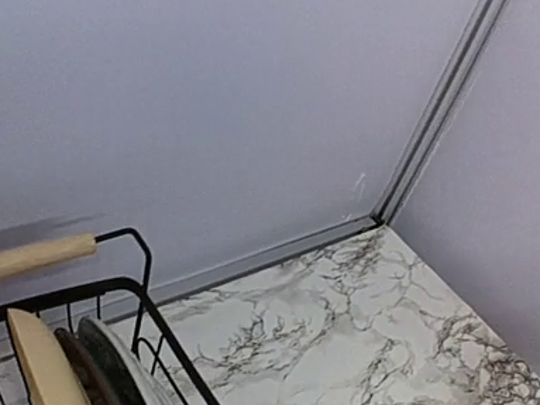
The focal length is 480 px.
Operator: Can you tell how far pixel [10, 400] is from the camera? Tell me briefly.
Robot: It's about 407 mm away.
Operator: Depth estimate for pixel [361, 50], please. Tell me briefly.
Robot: About 527 mm from the camera.
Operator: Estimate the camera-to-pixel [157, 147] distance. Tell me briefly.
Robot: 443 mm from the camera.
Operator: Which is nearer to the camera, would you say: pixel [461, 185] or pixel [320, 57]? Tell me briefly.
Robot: It looks like pixel [320, 57] is nearer.
